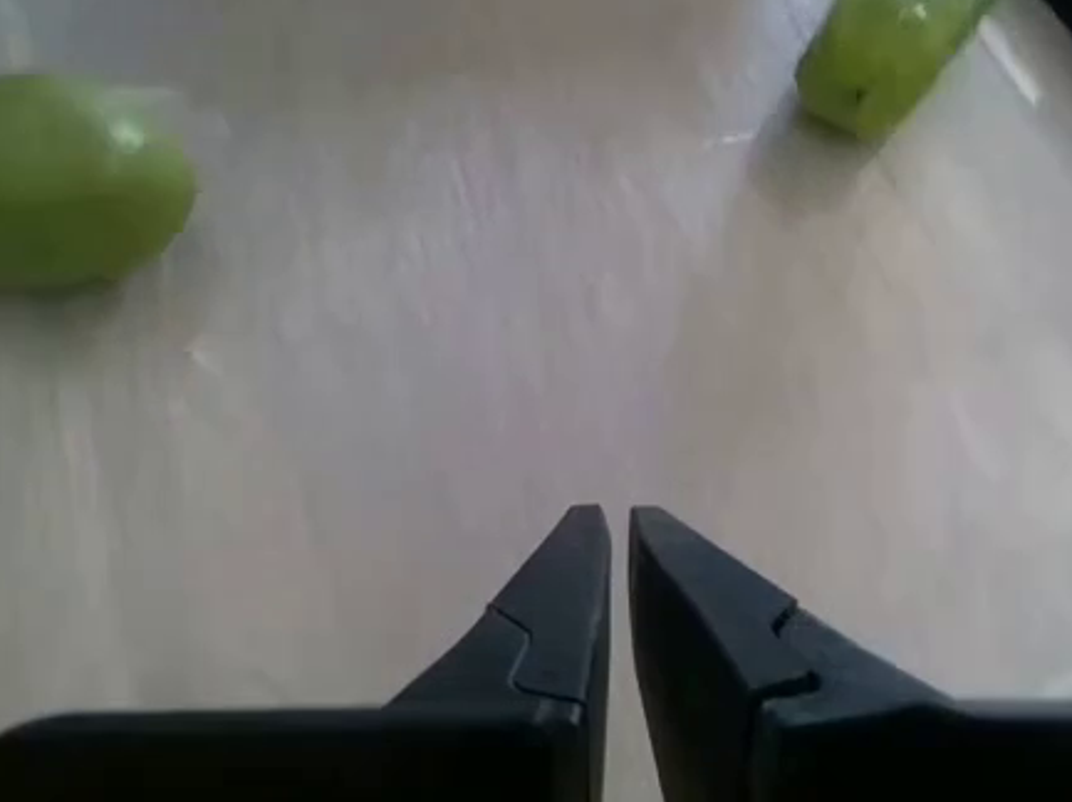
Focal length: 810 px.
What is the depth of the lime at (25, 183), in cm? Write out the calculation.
True span ≈ 4.4 cm
Edge pixels: (25, 75), (25, 288)
Apparent span = 288 − 75 = 213 px
Distance from the camera = focal length × true span ÷ apparent span = 810 × 4.4 ÷ 213 = 16.7 cm
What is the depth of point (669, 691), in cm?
8.2
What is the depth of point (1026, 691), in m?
0.20
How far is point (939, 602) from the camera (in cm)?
20.1
